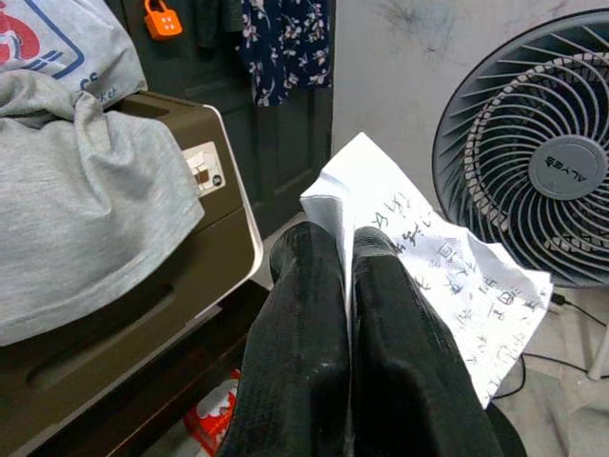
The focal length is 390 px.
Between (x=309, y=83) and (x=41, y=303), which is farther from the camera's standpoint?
(x=309, y=83)

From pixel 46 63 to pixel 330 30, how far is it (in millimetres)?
1090

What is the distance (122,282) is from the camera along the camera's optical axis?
0.294 metres

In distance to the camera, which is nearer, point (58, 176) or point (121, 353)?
point (58, 176)

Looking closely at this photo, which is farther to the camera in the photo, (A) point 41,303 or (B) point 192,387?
(B) point 192,387

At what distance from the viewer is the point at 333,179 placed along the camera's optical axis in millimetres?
105

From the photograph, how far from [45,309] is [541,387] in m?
1.028

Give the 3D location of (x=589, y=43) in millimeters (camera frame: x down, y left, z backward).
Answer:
(-156, -247, -336)

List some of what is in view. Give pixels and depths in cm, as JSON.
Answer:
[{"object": "paper", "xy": [447, 276], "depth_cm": 12.1}]

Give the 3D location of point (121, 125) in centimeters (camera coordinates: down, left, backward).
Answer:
(-8.4, 15.3, -32.7)

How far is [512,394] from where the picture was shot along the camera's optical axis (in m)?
0.896

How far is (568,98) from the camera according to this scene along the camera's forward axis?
0.354 metres

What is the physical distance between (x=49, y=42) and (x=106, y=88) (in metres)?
0.067

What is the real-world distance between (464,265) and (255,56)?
3.104 feet

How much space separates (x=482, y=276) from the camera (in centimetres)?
12.4

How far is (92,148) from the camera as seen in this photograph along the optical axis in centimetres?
28.4

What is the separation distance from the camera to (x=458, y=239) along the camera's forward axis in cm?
12.1

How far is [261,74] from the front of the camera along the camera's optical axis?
97.0cm
